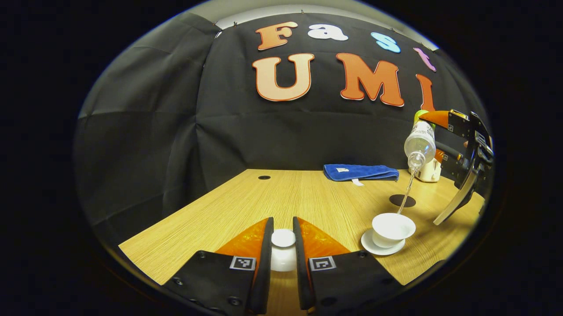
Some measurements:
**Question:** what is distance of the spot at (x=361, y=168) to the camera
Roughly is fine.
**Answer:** 0.60 meters

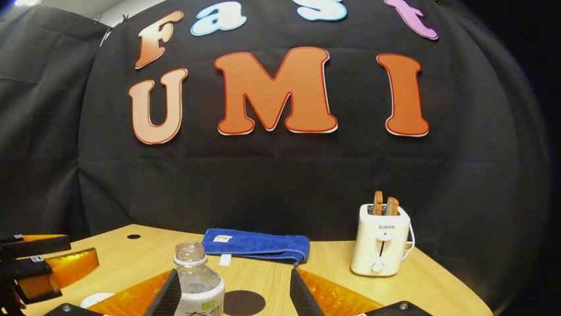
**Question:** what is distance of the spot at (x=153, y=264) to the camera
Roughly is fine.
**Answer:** 0.39 meters

